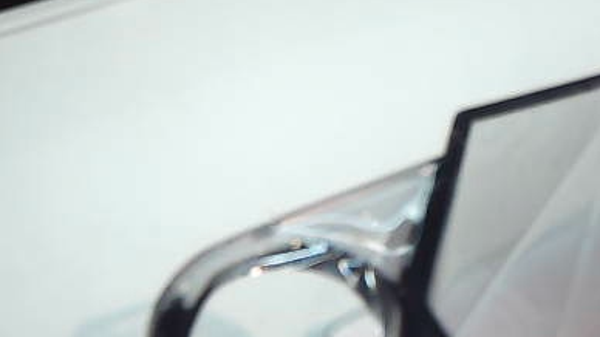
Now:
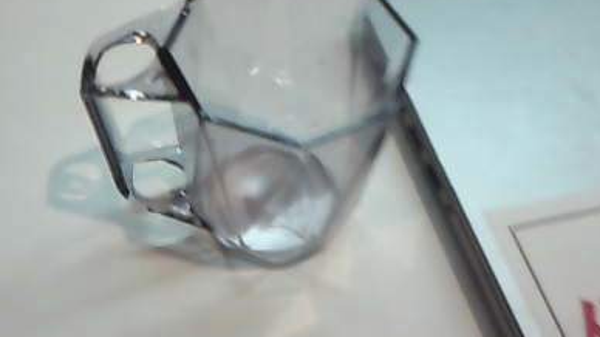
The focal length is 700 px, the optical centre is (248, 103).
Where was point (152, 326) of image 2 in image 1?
out of view
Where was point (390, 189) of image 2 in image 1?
out of view
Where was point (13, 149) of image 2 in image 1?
out of view
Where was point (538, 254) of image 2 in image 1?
out of view
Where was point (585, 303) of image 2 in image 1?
out of view
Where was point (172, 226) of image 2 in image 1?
out of view
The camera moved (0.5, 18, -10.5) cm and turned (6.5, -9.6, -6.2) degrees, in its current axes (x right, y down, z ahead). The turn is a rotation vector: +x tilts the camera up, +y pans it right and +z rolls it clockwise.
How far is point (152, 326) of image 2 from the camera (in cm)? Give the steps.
In image 1: out of view, so can't triangulate
Depth by eye ≈ 27.1 cm
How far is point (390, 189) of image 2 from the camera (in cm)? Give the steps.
In image 1: out of view, so can't triangulate
Depth by eye ≈ 31.1 cm
